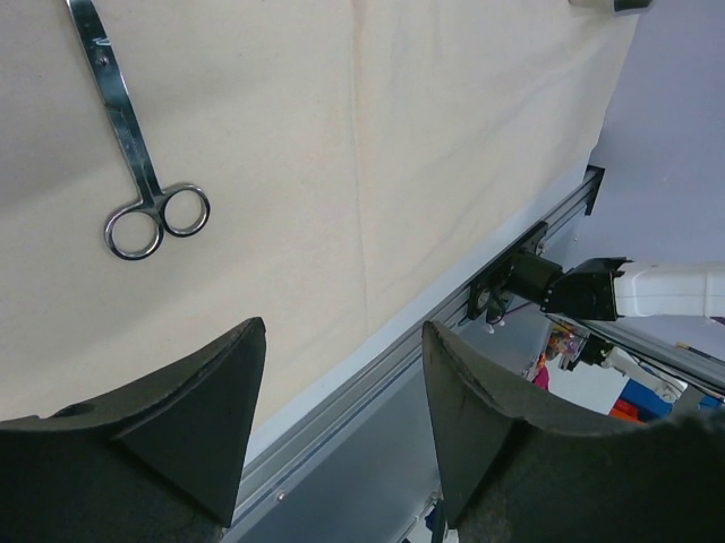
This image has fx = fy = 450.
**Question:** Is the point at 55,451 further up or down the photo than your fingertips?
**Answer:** down

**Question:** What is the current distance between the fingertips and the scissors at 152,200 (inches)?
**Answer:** approximately 4.9 inches

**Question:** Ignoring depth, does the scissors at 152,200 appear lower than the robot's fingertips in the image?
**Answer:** no

